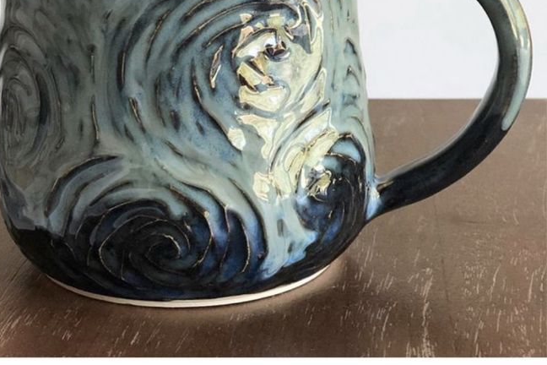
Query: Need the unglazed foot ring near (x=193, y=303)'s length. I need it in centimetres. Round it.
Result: around 7 cm
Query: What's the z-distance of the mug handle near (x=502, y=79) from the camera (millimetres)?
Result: About 402 mm from the camera.
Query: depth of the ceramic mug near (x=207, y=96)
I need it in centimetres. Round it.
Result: Depth: 38 cm.
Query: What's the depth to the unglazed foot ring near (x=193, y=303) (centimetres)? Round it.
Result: That's 40 cm.
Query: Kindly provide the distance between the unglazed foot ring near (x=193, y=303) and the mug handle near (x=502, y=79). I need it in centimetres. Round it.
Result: roughly 10 cm
